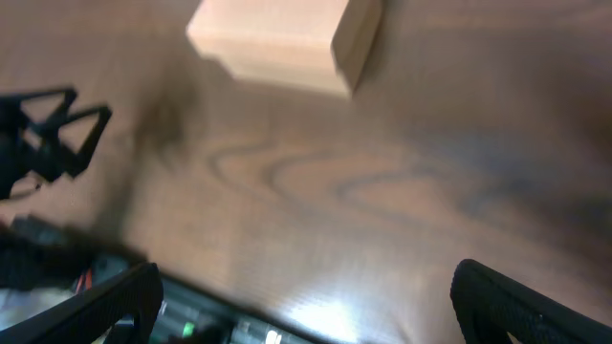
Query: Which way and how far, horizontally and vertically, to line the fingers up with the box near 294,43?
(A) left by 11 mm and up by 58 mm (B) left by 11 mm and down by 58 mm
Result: A
